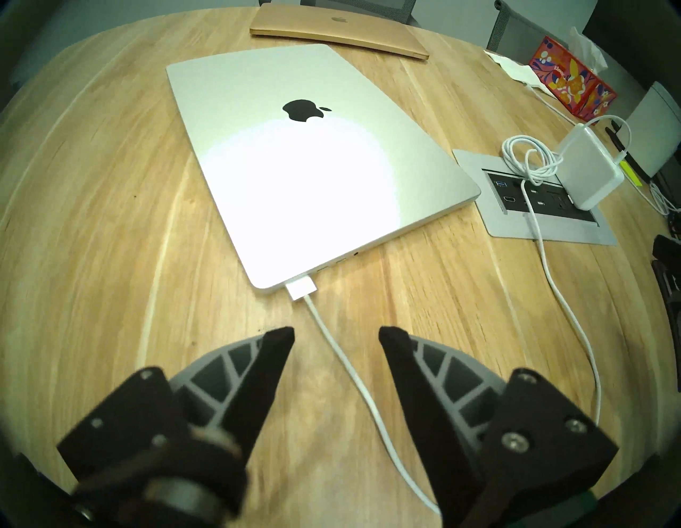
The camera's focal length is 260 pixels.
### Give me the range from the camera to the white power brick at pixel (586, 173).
Approximately 26.9 cm

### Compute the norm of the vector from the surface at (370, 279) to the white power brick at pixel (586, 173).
Approximately 32.8 cm

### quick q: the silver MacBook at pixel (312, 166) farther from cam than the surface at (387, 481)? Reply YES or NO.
YES

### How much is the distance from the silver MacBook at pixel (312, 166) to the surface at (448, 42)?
Approximately 59.8 cm

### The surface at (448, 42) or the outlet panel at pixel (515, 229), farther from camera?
The surface at (448, 42)

